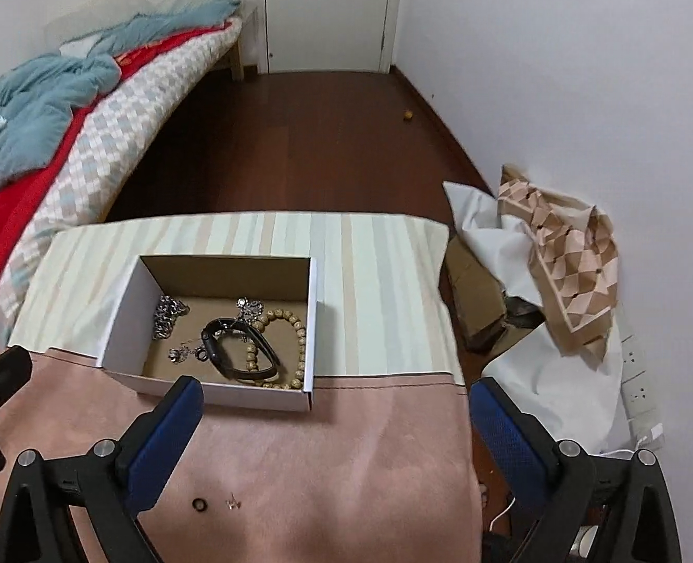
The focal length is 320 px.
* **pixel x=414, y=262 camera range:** 38 cm
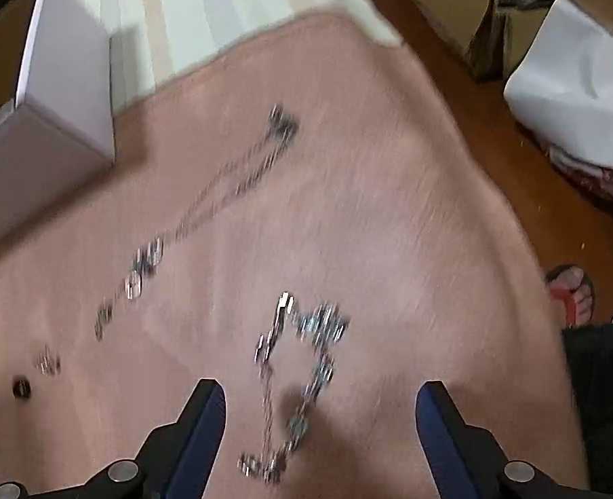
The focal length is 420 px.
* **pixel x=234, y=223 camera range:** 17 cm
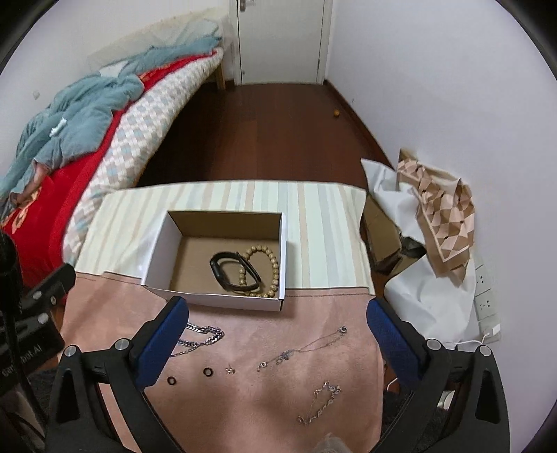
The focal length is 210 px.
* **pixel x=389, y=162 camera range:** 106 cm
